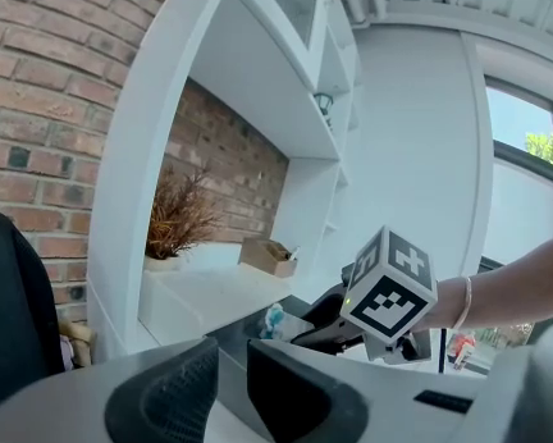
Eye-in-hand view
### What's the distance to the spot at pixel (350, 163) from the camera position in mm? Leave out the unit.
1034

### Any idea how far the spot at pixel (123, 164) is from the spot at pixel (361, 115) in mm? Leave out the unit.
1238

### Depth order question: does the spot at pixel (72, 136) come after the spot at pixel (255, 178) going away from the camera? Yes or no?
No

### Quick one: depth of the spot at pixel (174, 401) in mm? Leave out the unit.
51

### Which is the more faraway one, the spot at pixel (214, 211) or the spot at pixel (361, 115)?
spot at pixel (361, 115)

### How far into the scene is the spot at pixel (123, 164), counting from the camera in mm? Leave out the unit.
199

